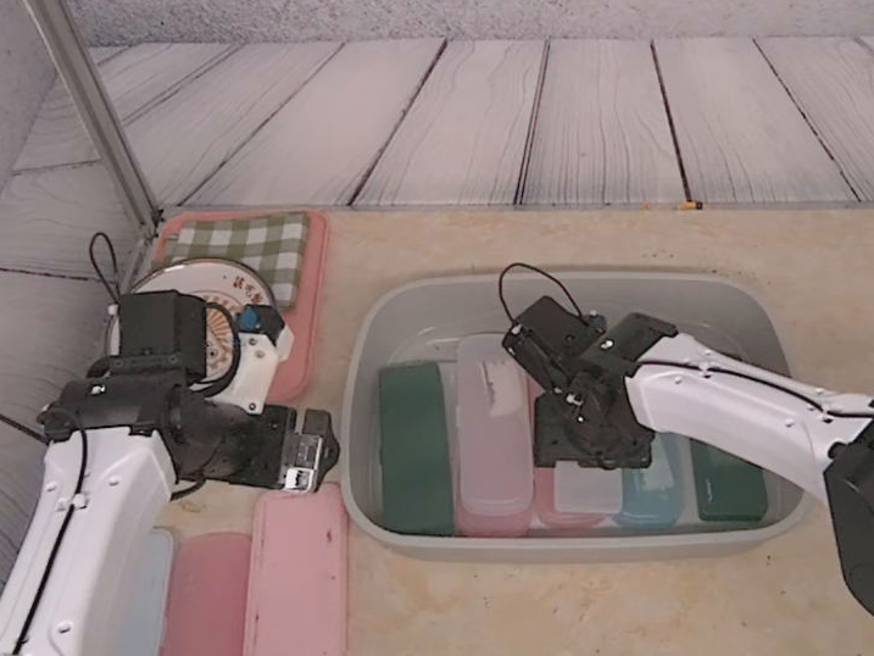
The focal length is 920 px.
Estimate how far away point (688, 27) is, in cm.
107.1
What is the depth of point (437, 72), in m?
1.112
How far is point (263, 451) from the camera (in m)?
0.733
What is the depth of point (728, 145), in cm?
119.7
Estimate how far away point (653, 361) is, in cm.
67.8
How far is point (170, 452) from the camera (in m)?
0.574
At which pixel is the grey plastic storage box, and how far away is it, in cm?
(427, 443), 96.5 cm
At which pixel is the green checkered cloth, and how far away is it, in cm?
(270, 243), 118.5 cm
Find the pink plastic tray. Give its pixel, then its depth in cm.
(302, 322), 111.0 cm
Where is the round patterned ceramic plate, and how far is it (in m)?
(223, 287), 1.121 m
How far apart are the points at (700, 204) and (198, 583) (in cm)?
77.5
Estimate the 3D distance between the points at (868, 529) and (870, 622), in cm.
9.2
